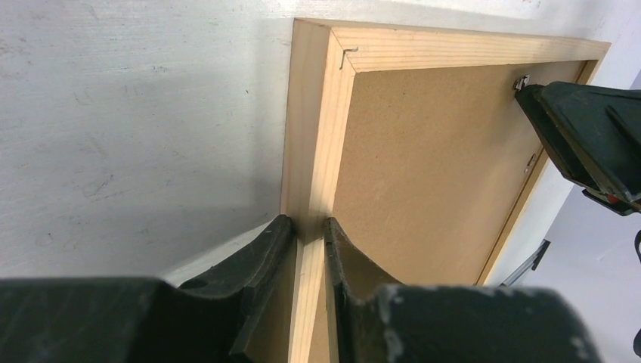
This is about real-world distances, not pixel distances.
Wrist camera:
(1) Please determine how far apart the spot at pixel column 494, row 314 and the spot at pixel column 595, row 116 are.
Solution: I'd say 22.7 cm.
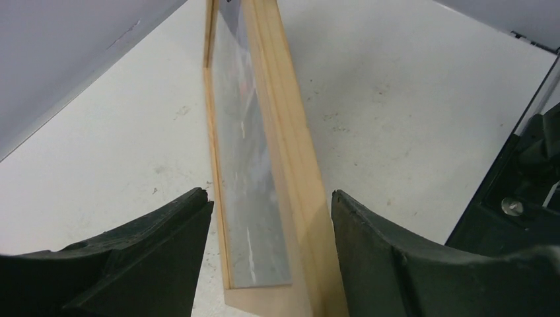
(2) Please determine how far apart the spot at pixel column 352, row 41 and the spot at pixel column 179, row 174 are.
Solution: I'd say 42.5 cm.
